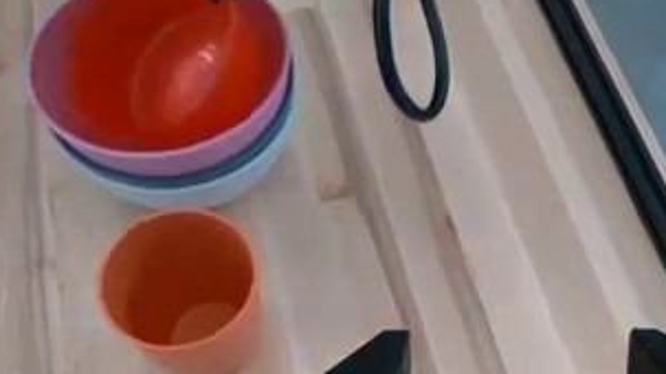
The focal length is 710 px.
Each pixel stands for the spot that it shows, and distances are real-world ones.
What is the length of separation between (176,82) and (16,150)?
0.413ft

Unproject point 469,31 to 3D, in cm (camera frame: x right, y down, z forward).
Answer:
(11.6, -13.1, 60.4)

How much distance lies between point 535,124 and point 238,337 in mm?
294

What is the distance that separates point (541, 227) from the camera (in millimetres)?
506

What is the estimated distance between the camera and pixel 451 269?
49.1 centimetres

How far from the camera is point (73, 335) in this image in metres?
0.474

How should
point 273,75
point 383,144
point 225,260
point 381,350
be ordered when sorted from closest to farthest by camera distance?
point 381,350, point 225,260, point 273,75, point 383,144

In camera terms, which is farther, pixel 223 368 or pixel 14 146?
pixel 14 146

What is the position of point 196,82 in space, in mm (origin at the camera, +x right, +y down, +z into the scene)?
(-90, -70, 517)

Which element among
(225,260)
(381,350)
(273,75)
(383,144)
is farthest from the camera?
(383,144)

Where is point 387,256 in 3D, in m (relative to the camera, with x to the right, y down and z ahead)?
(0.039, 0.048, 0.498)

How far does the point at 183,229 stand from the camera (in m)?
0.406

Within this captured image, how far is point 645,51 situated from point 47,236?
150.4cm

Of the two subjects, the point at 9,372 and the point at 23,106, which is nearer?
the point at 9,372

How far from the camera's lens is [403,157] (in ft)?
1.772

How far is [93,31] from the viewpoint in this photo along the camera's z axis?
0.492m

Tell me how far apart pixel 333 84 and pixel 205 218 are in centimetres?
21.4

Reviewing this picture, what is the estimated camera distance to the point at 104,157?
0.422 metres

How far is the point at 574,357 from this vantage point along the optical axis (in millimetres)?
455

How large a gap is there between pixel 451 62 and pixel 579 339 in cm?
25.0

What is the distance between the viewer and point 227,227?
0.395 m

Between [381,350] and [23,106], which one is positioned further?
[23,106]

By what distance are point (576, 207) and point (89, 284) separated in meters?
0.341
